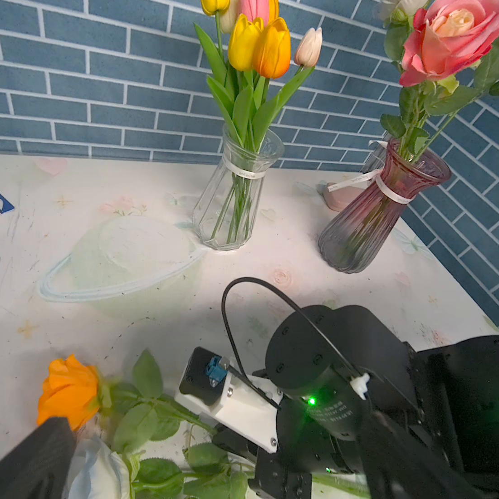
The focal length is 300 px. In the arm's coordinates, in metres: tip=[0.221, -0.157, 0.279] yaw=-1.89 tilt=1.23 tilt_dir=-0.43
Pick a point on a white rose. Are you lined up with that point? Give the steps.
White rose: at (94, 471)
Spot straight below the gripper: below the image
Gap right in the image ≈ -0.039 m
Gap up in the image ≈ 0.018 m
Image right, in the arm's axes = (cos(yaw), sin(yaw)) = (cos(-1.89), sin(-1.89)) = (-0.314, -0.949)
Image up, in the arm's axes = (-sin(yaw), cos(yaw)) = (0.949, -0.314)
Move = gap right * image right + gap up * image up = -0.039 * (-0.314, -0.949) + 0.018 * (0.949, -0.314) = (0.029, 0.031) m
Goal = tip + move = (0.221, -0.157) + (0.029, 0.031) = (0.250, -0.126) m
Distance to move = sqrt(0.029^2 + 0.031^2) = 0.042 m
Lined up (within 0.02 m)? 0.042 >= 0.02, so no
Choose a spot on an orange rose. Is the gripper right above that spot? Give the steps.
Orange rose: at (69, 393)
Spot straight below the gripper: below the image
Gap right in the image ≈ -0.073 m
Gap up in the image ≈ 0.071 m
Image right, in the arm's axes = (cos(yaw), sin(yaw)) = (cos(-1.89), sin(-1.89)) = (-0.314, -0.949)
Image up, in the arm's axes = (-sin(yaw), cos(yaw)) = (0.949, -0.314)
Move = gap right * image right + gap up * image up = -0.073 * (-0.314, -0.949) + 0.071 * (0.949, -0.314) = (0.090, 0.047) m
Goal = tip + move = (0.221, -0.157) + (0.090, 0.047) = (0.311, -0.110) m
Distance to move = sqrt(0.090^2 + 0.047^2) = 0.102 m
Lined up (within 0.02 m)? 0.102 >= 0.02, so no
